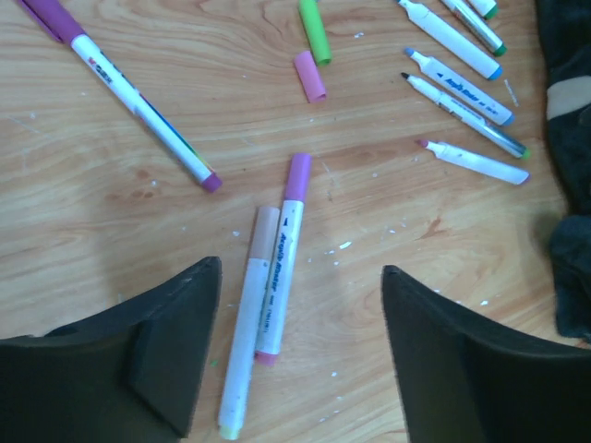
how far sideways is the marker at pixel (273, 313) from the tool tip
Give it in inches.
Left: 0.6 in.
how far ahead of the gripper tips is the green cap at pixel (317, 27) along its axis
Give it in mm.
166 mm.
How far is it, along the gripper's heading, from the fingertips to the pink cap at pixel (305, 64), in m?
0.142 m.
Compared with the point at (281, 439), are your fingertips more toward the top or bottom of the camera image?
Top.
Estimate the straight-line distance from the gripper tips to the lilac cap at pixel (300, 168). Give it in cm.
8.3 cm.
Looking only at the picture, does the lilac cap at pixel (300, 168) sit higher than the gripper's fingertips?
Yes.
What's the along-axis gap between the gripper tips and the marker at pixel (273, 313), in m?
0.008 m.
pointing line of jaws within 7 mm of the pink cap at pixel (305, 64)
No.
